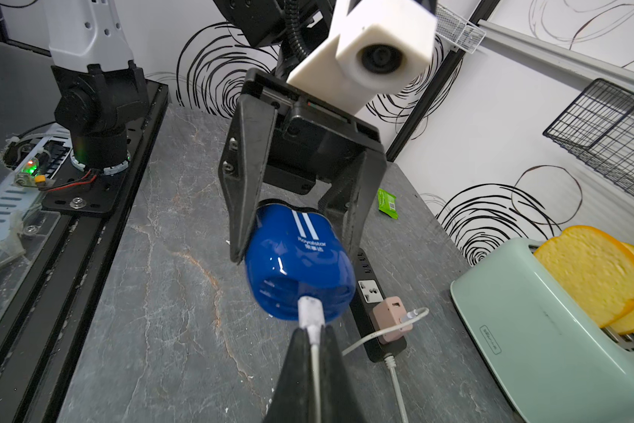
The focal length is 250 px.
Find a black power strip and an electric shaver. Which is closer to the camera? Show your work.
Black power strip: pixel (370, 283), depth ≈ 40.2 cm
Electric shaver: pixel (298, 268), depth ≈ 10.9 cm
Comparison: 10.9 < 40.2
Closer: electric shaver
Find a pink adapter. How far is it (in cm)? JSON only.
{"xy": [389, 313], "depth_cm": 32.4}
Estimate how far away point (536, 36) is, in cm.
57.8
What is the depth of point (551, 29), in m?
0.55
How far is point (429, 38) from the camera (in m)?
0.10
